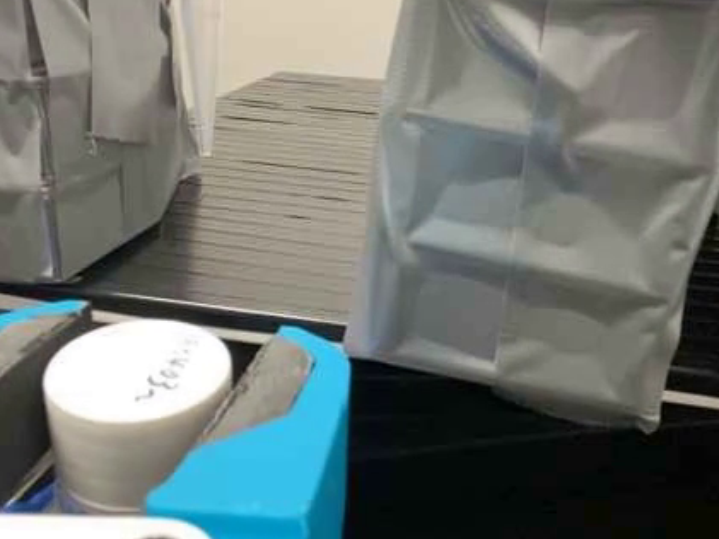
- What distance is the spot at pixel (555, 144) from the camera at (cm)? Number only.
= 18.5
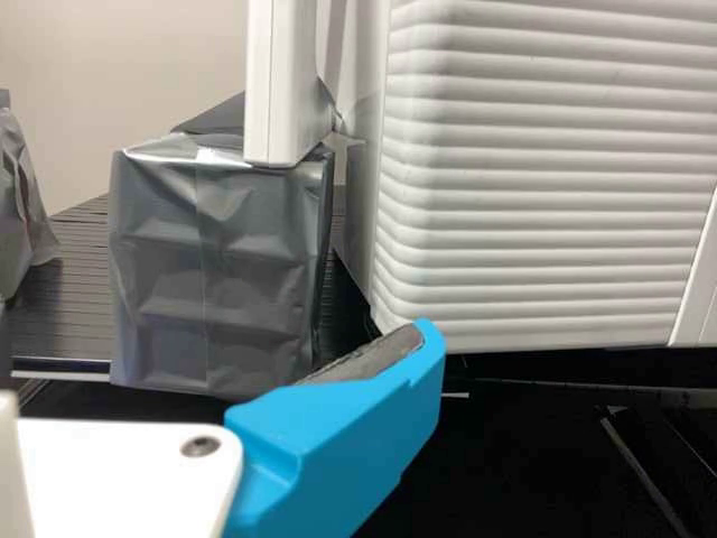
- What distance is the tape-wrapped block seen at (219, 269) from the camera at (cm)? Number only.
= 20.8
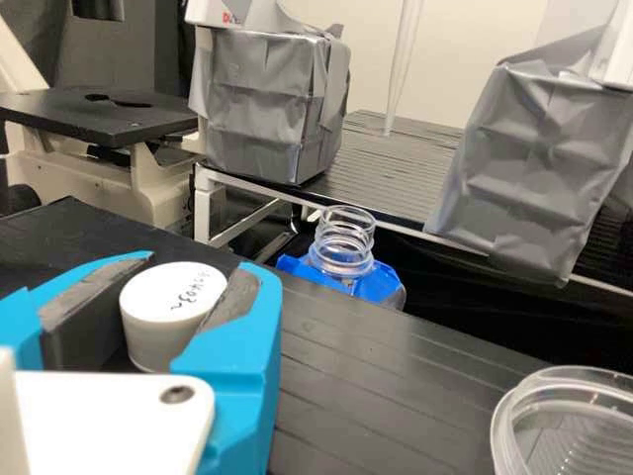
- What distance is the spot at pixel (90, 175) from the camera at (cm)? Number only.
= 42.7
